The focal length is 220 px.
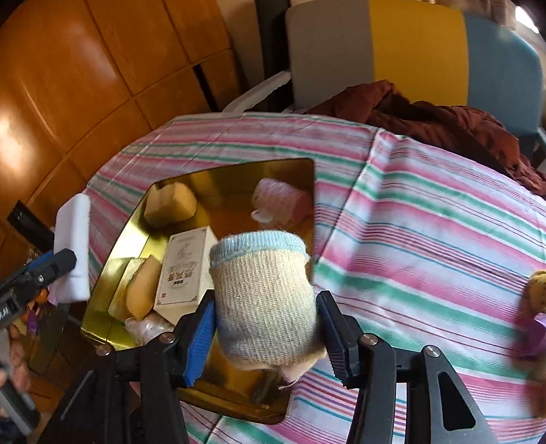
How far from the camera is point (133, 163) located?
591 millimetres

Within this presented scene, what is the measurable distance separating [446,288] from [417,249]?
5.7 centimetres

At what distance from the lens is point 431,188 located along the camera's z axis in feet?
0.86

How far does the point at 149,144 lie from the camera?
0.66m

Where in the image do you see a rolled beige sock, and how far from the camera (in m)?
(261, 294), 0.097 m

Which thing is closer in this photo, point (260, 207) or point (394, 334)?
point (394, 334)

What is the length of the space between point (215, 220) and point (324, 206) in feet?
0.51

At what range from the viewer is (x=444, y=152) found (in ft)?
1.00

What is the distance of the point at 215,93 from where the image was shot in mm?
1107

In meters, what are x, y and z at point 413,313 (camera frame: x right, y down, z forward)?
(0.137, 0.086, 0.173)

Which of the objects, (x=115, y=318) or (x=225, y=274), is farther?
(x=115, y=318)

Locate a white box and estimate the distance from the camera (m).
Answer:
(184, 269), 0.203 m

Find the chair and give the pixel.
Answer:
[414,39]

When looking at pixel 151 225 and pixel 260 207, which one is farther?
pixel 151 225

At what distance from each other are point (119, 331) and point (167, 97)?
1.06 meters

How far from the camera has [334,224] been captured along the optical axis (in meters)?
0.26

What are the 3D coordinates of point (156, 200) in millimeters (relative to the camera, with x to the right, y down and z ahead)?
(-179, -36, 314)

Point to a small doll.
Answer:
(543, 301)

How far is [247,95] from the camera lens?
728 mm

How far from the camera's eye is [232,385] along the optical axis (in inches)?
6.69

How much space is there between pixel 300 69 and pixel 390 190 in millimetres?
834

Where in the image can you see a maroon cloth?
(451,126)
